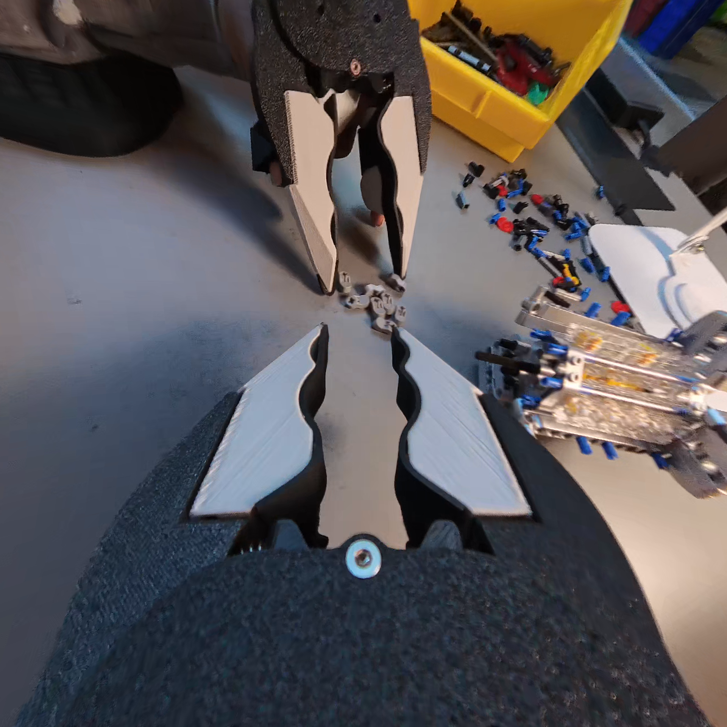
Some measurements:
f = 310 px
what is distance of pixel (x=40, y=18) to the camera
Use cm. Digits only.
18.2
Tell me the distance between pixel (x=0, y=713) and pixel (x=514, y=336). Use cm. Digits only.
27.7
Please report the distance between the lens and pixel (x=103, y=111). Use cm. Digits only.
19.9
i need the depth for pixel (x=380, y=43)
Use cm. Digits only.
15.7
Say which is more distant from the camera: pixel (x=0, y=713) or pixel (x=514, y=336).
pixel (x=514, y=336)
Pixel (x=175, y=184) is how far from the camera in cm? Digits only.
21.2
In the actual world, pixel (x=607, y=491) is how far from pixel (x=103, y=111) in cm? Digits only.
41.0
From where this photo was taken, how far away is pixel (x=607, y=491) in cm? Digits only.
19.7
